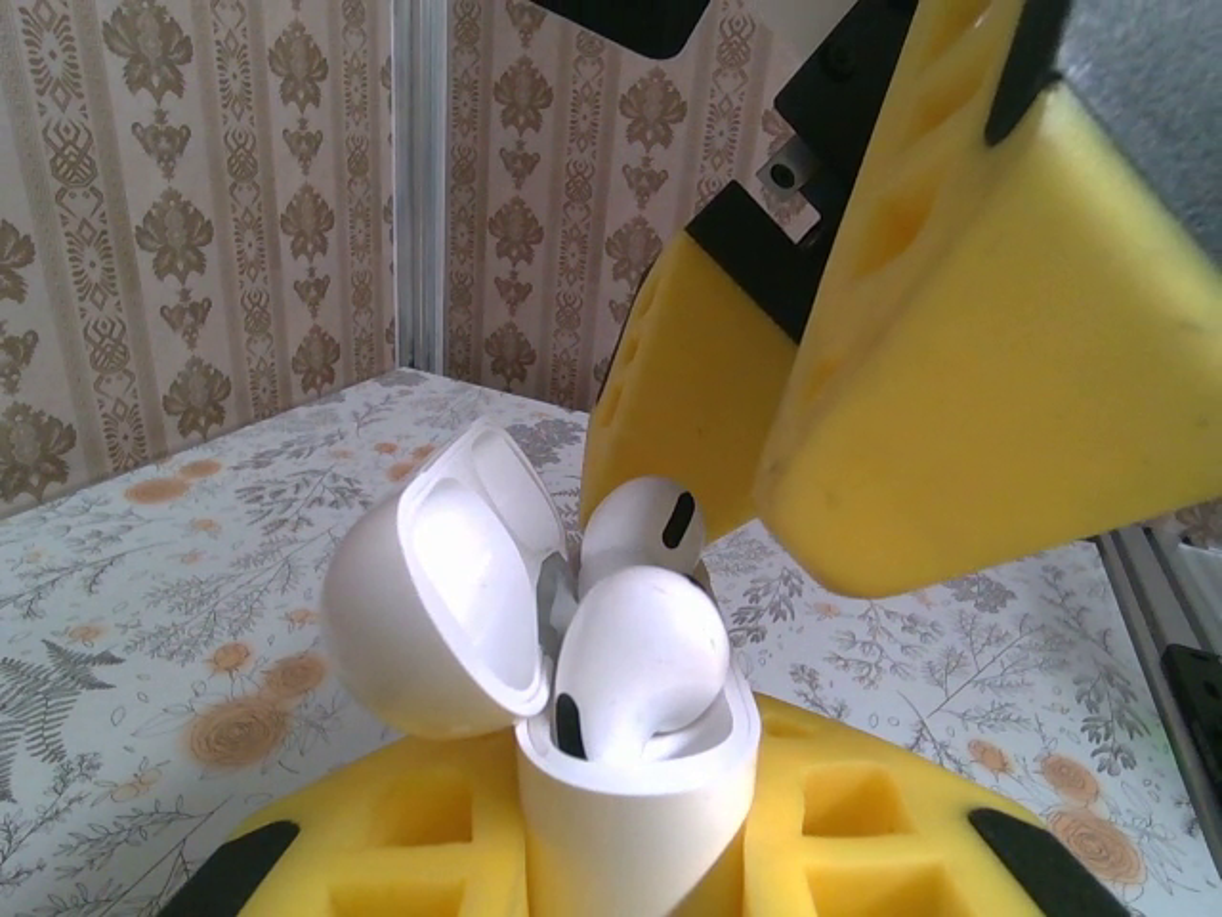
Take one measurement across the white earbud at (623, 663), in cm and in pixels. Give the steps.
Actual size: about 1.7 cm
Opposite edges: (560, 651), (725, 684)
Size in the image = sqrt((725 - 560)^2 + (684 - 651)^2) = 168 px
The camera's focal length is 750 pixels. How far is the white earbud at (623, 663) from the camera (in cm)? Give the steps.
Distance = focal length * actual size / size in the image = 750 * 1.7 / 168 = 7.6 cm
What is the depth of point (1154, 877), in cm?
32.6
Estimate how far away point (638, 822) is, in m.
0.06
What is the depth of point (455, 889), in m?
0.06
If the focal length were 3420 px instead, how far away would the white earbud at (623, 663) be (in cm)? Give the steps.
Distance = focal length * actual size / size in the image = 3420 * 1.7 / 168 = 34.6 cm
